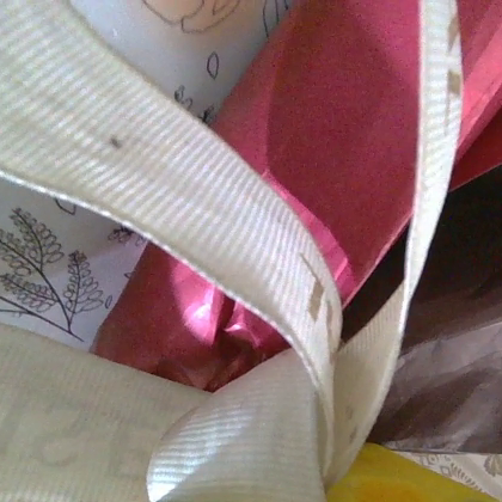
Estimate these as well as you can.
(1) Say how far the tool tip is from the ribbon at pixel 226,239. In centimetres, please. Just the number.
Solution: 5.3
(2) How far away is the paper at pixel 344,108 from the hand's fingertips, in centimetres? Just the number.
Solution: 6.6
